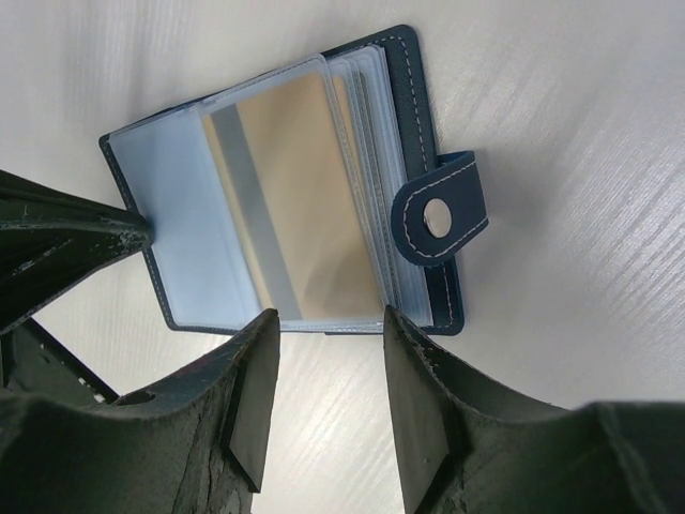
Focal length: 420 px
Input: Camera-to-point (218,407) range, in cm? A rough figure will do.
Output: Around 7 centimetres.
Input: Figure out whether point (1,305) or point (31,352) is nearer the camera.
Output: Point (1,305).
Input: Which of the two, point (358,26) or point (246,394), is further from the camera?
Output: Point (358,26).
